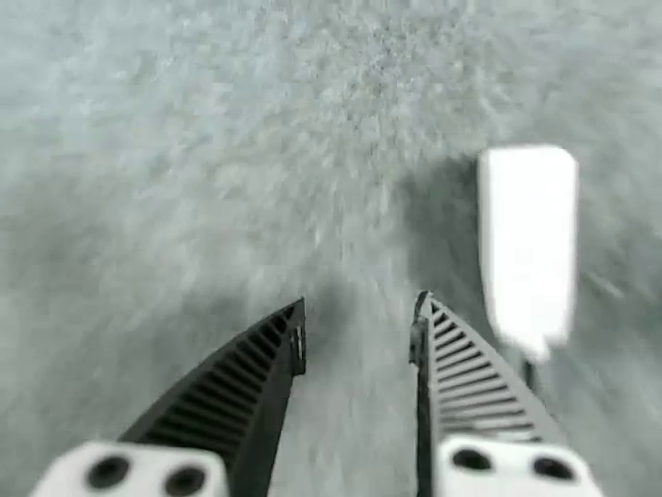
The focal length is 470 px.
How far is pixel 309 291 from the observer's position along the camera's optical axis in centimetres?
16.3

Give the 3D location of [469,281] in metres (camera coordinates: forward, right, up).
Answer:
(0.153, 0.046, -0.011)

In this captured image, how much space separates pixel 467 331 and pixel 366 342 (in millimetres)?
55

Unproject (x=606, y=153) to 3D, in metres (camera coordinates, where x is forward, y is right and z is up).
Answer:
(0.146, 0.086, 0.029)

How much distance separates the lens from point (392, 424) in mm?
158

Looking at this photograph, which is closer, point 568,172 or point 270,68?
point 568,172

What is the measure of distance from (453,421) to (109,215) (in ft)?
0.485

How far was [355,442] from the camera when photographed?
0.160 meters

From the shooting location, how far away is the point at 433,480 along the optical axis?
7.1 cm

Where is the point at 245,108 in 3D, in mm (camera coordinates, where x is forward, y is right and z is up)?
(166, -30, 50)

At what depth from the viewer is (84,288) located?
179 mm

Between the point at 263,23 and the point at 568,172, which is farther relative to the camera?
the point at 263,23

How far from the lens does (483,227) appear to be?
0.151 metres

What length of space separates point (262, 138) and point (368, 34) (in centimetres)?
5.1

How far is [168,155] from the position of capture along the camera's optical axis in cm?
17.2

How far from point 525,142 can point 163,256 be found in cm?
13.2

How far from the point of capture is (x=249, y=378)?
0.101 meters

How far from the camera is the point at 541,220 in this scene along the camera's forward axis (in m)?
0.146

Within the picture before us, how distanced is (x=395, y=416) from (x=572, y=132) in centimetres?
10.8

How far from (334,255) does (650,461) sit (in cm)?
11.7
